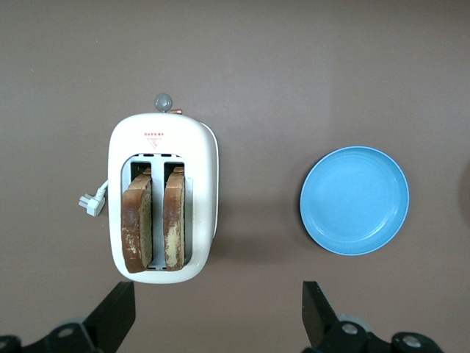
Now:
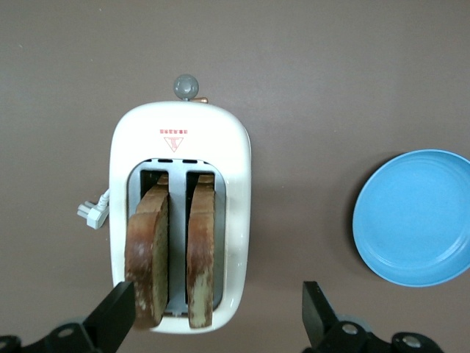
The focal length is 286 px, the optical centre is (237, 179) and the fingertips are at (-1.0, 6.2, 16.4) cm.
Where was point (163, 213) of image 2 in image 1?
[147, 191]
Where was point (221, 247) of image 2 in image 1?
[189, 216]
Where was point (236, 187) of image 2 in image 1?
[200, 173]
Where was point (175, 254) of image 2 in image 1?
[157, 223]
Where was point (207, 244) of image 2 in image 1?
[176, 207]
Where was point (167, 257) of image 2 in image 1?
[151, 225]
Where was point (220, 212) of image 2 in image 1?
[189, 191]
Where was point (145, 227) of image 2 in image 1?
[134, 197]
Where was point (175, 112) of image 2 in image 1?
[155, 121]
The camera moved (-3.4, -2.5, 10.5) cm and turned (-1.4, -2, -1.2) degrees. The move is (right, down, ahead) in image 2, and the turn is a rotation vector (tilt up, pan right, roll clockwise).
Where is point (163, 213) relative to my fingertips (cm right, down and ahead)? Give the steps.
In image 1: (147, 191)
Lens distortion: small
Corrected for the turn = (147, 191) rotated by (1.4, 2, 1.2) degrees = (158, 182)
Parallax in y = 182 - 213 = -31 px
Pixels from centre = 182 - 179 = 3 px
Depth = (focal length * move down - pixels from centre * move ahead) / parallax = (286 * (-2.5) - 3 * 10.5) / (-31) = (-715 - 31.5) / (-31) = -746.5 / (-31) = 24.1 cm
Right of the camera = (x - centre x) * depth / focal length = (163 - 237) * 24.1 / 286 = -6.2 cm
Down from the camera = (y - centre y) * depth / focal length = (213 - 179) * 24.1 / 286 = 2.9 cm
Offset = (right, down, depth) - fingertips = (-6.2, 2.9, 24.1) - (-1.0, 6.2, 16.4) = (-5.2, -3.3, 7.7) cm
Would the fingertips close on that exact spot? no
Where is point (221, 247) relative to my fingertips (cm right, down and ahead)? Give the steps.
In image 1: (189, 216)
Lens distortion: small
Corrected for the turn = (189, 216) rotated by (1.4, 2, 1.2) degrees = (199, 208)
Parallax in y = 208 - 247 = -39 px
Pixels from centre = 208 - 179 = 29 px
Depth = (focal length * move down - pixels from centre * move ahead) / parallax = (286 * (-2.5) - 29 * 10.5) / (-39) = (-715 - 304.5) / (-39) = -1019.5 / (-39) = 26.1 cm
Right of the camera = (x - centre x) * depth / focal length = (221 - 237) * 26.1 / 286 = -1.5 cm
Down from the camera = (y - centre y) * depth / focal length = (247 - 179) * 26.1 / 286 = 6.2 cm
Offset = (right, down, depth) - fingertips = (-1.5, 6.2, 26.1) - (-1.0, 6.2, 16.4) = (-0.5, 0.0, 9.7) cm
Would the fingertips close on that exact spot? no
